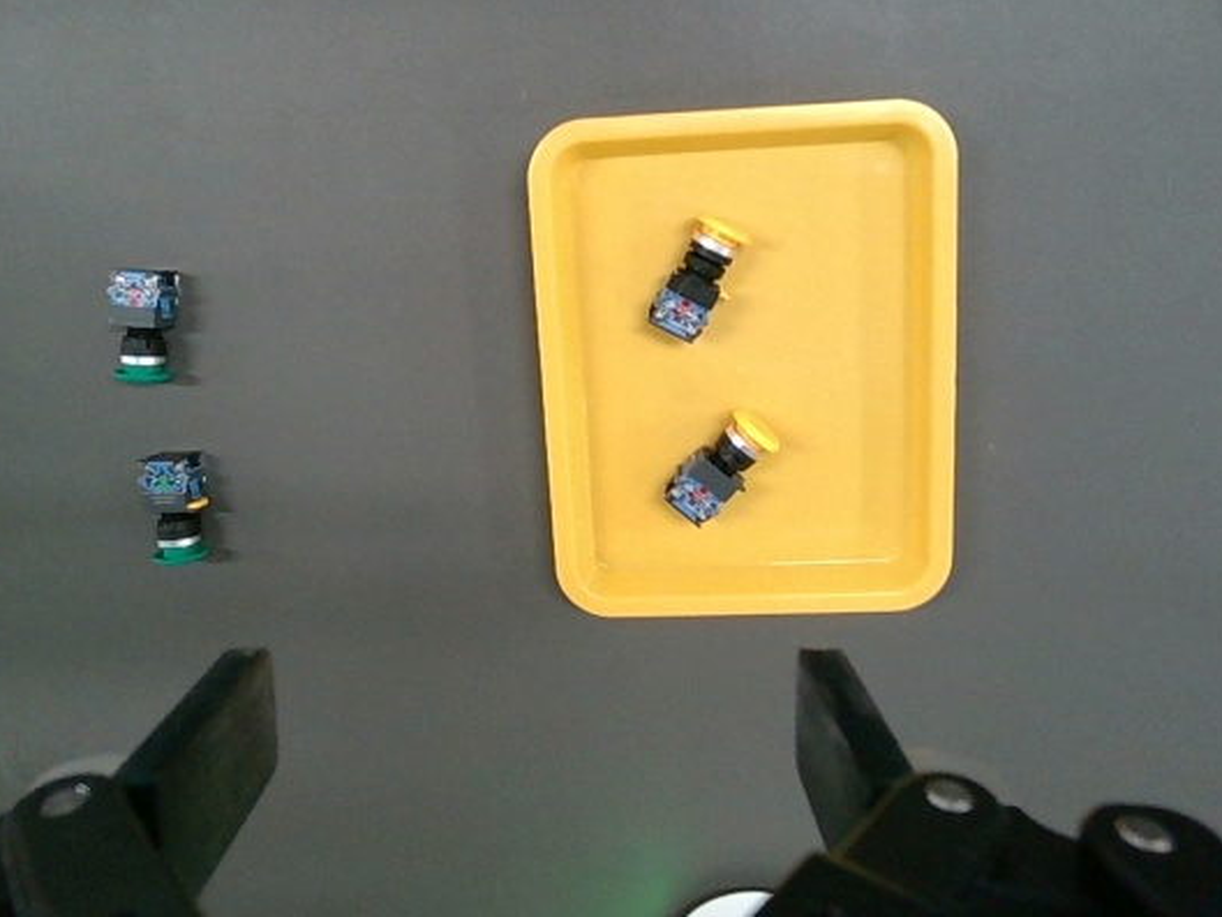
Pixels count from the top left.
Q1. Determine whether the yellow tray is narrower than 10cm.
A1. No.

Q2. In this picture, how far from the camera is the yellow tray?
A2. 59.2cm.

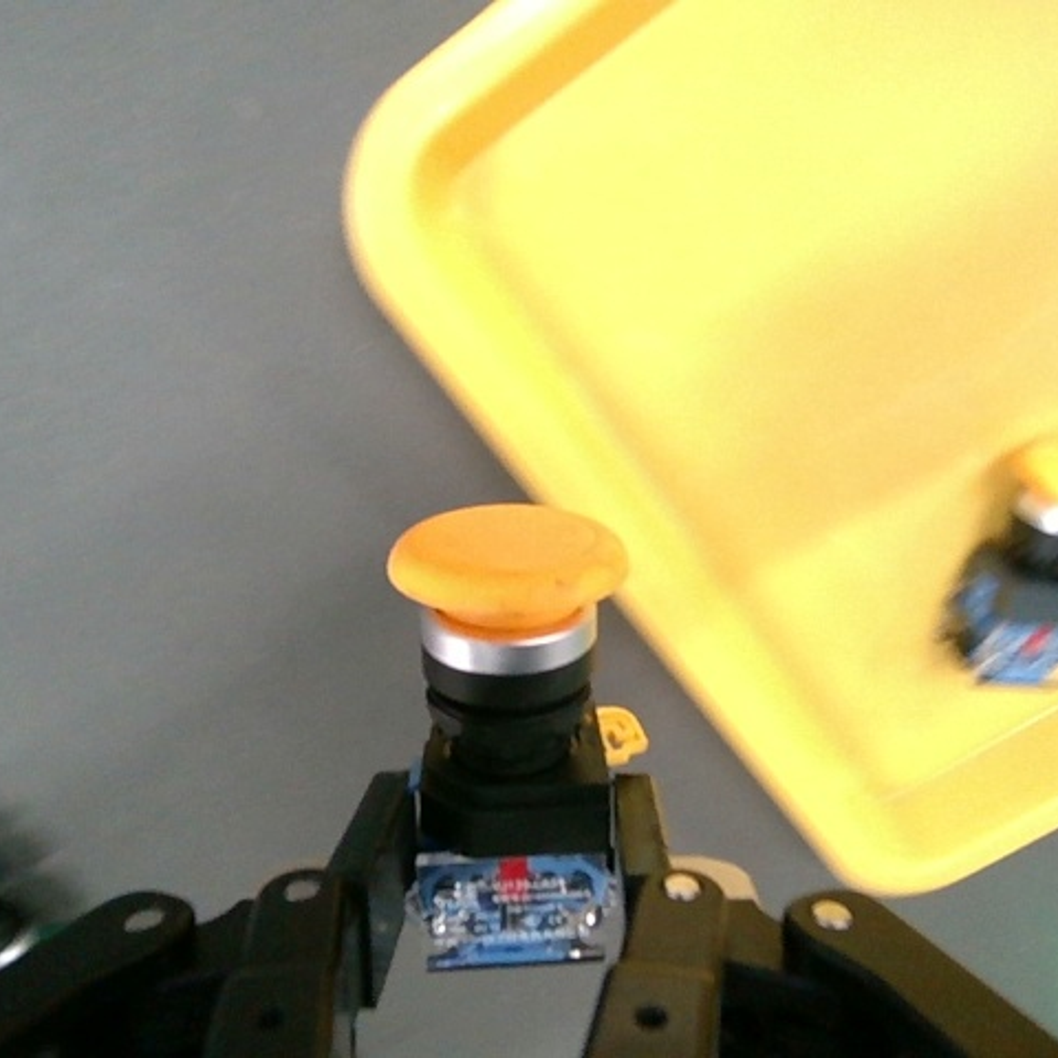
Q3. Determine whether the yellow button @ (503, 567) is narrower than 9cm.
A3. Yes.

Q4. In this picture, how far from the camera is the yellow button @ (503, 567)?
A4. 13.4cm.

